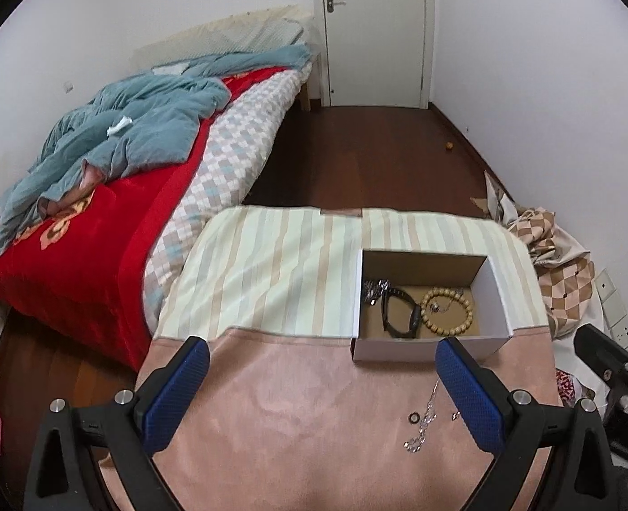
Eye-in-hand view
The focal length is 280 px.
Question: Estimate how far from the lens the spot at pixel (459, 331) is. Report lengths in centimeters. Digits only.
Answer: 31.5

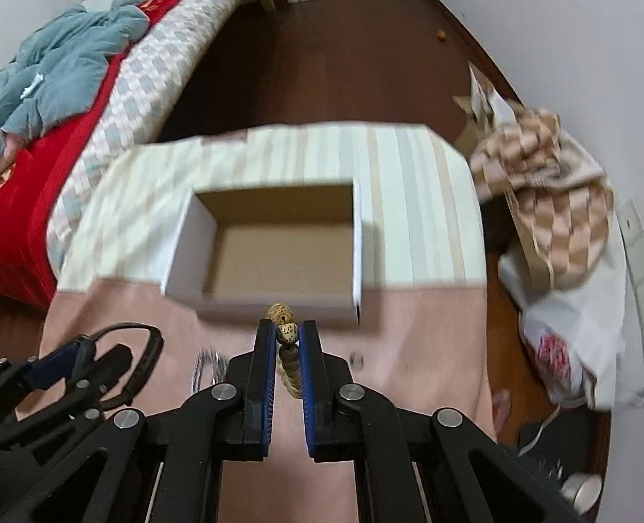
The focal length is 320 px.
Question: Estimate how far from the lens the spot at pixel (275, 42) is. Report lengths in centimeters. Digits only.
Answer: 141.4

